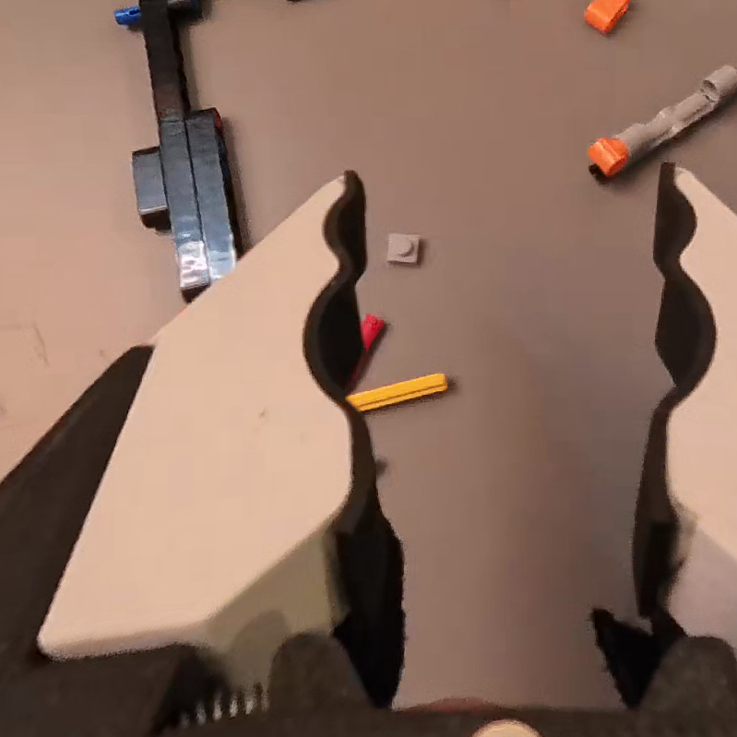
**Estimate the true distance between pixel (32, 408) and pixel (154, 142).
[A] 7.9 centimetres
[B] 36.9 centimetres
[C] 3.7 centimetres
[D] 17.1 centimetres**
A

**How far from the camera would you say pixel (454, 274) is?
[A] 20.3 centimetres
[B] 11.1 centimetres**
A

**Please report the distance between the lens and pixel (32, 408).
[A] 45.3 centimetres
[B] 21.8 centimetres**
B

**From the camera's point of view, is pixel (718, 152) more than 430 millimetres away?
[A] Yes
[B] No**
B

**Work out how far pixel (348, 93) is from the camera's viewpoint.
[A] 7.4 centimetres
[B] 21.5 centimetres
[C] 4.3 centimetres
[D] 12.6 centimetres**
B

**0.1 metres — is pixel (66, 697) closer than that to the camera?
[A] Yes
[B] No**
A

